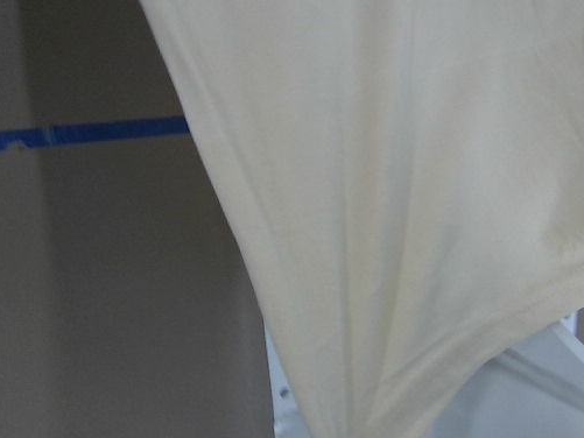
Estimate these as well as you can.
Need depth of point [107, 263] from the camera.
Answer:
30 cm.
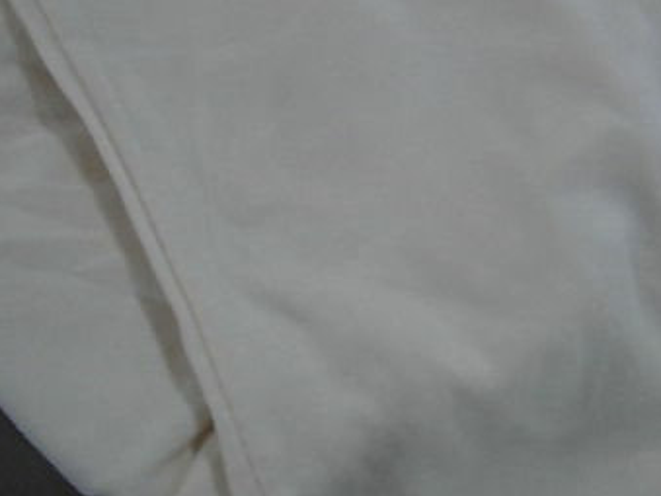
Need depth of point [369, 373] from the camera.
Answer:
18 cm.
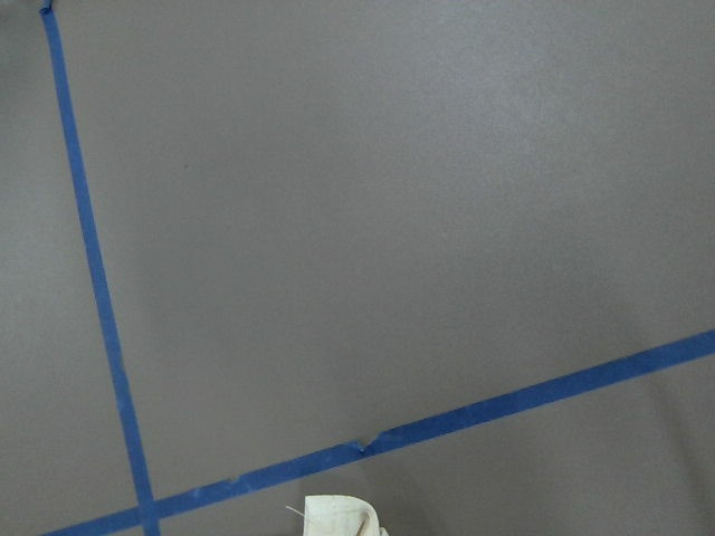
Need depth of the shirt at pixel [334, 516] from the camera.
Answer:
25 cm.
